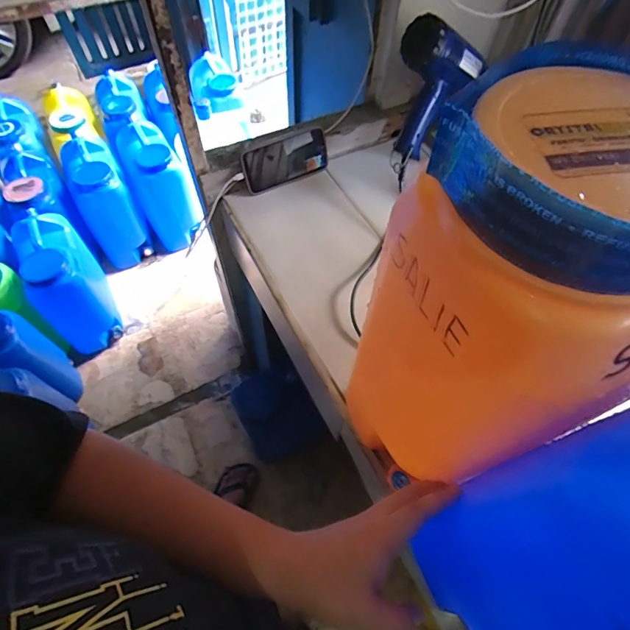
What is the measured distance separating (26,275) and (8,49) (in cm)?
175.8

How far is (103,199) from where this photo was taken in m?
1.41

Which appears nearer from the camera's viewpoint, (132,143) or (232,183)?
(232,183)

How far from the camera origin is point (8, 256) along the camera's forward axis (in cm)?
124.7

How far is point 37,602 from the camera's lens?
18.1 cm

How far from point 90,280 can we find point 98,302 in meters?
0.07

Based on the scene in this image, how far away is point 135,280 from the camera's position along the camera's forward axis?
166.4 cm

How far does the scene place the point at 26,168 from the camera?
4.564ft

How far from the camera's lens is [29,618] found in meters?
0.17

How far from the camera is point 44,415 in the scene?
0.984 feet

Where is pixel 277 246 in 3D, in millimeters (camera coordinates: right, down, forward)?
(-68, -127, 765)

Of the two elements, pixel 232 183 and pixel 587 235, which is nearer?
pixel 587 235

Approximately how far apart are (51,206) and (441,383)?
1.47m

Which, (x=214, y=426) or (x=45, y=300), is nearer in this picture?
(x=45, y=300)

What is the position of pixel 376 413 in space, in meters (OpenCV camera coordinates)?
(0.063, 0.102, 0.429)

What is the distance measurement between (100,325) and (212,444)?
0.54m

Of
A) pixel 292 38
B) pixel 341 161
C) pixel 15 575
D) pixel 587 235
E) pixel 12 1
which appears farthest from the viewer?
pixel 12 1

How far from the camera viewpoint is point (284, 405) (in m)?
1.02

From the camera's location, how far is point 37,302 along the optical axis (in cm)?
120.0

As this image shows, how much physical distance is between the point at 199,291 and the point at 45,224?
0.58m

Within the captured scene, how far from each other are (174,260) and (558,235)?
171.4 centimetres

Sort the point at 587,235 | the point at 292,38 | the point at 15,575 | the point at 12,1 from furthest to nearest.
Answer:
1. the point at 12,1
2. the point at 292,38
3. the point at 15,575
4. the point at 587,235

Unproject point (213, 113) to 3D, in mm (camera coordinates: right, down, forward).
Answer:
(-391, -778, 1606)
